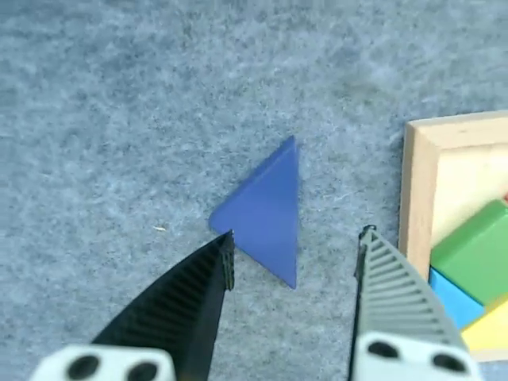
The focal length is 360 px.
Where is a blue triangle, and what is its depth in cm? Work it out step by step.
Position in the image: (266, 210)
Opposite edges: (212, 212), (297, 212)
Apparent span = 297 − 212 = 85 px
Real span ≈ 3.3 cm
Distance from the camera = focal length × real span ÷ apparent span = 360 × 3.3 ÷ 85 = 14.0 cm
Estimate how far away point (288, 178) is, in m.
0.13
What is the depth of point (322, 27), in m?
0.11
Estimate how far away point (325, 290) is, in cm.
16.1
